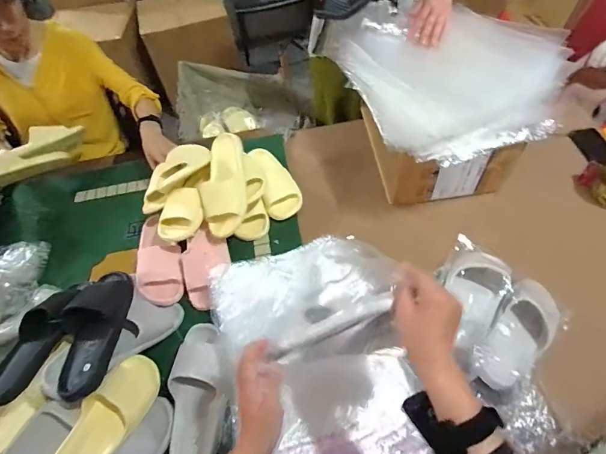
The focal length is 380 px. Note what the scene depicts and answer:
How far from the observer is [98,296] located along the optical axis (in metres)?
0.727

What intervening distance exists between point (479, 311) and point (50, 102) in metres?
1.224

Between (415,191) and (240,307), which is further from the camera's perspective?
(415,191)

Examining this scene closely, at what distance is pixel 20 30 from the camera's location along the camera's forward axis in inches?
38.26

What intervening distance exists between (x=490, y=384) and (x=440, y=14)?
78.7 centimetres

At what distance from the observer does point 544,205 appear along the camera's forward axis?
96.5 cm

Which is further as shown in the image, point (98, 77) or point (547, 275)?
point (98, 77)

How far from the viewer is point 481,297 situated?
0.686 meters

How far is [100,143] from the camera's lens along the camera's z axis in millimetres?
1188

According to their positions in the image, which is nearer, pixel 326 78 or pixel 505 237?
pixel 505 237

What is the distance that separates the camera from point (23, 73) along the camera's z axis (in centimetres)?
101.3

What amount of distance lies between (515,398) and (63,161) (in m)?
1.222

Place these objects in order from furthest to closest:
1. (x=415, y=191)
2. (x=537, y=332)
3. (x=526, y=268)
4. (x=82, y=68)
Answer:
1. (x=82, y=68)
2. (x=526, y=268)
3. (x=415, y=191)
4. (x=537, y=332)

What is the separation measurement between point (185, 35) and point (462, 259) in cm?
162.5

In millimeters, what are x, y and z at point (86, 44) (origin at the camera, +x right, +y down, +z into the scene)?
(-609, -515, 1060)

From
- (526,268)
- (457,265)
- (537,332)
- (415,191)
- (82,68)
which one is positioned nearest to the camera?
(537,332)

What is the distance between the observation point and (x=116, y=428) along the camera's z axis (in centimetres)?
62.5

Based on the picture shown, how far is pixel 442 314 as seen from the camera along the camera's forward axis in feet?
1.318

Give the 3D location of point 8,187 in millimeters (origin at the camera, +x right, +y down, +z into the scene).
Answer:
(-786, -105, 1004)

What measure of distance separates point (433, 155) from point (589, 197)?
18.98 inches

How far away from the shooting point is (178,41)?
5.799 feet

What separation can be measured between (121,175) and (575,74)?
1.459 m

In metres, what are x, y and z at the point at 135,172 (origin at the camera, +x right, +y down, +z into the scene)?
(-0.531, -0.174, 1.191)
